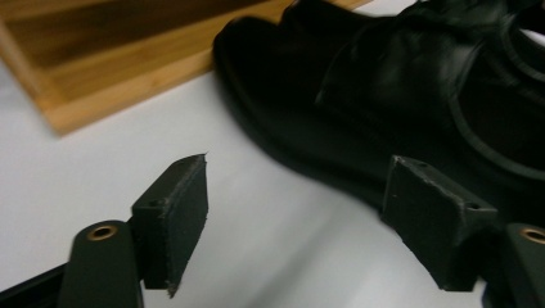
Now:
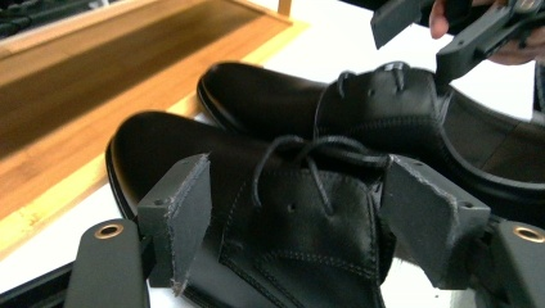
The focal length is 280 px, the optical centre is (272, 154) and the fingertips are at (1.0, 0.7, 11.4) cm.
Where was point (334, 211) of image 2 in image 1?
[420, 52]
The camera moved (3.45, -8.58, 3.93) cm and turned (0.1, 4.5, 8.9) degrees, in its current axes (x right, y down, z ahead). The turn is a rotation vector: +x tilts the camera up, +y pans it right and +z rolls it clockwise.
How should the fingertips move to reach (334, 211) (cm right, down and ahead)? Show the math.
Match in image 1: (420, 52)
Lens distortion: small
Corrected for the turn = (420, 52) rotated by (-0.1, -4.5, -8.9) degrees = (376, 37)
Shift in y = 37 − 211 = -174 px
Pixels from centre = 37 − 154 = -117 px
Depth = (focal length × move down − pixels from centre × move ahead) ÷ shift = (280 × (-8.58) − (-117) × 3.93) ÷ (-174) = (-2402.4 − (-459.81)) ÷ (-174) = -1942.59 ÷ (-174) = 11.2 cm
Right of the camera = (x − centre x) × depth ÷ focal length = (334 − 272) × 11.2 ÷ 280 = 2.5 cm
Down from the camera = (y − centre y) × depth ÷ focal length = (211 − 154) × 11.2 ÷ 280 = 2.3 cm
Offset = (right, down, depth) − fingertips = (2.5, 2.3, 11.2) − (1.0, 0.7, 11.4) = (1.5, 1.6, -0.2) cm
Between the fingers? maybe
